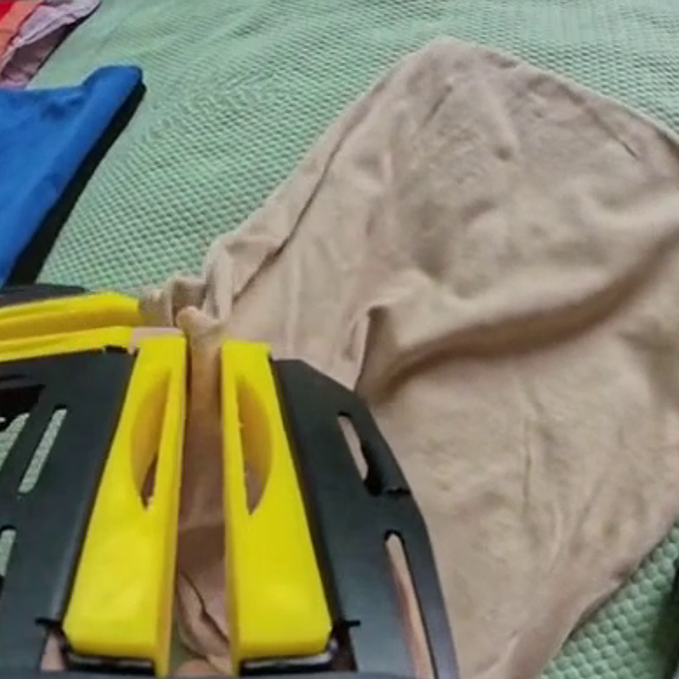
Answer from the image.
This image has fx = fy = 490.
| estimated depth of point (283, 541) (cm) | 7 |
| real distance point (243, 61) to point (285, 14) (cm) | 7 |
| more distant: point (512, 348) or point (585, 49) | point (585, 49) |
| est. distance point (585, 49) to point (173, 70) (cm) | 31 |
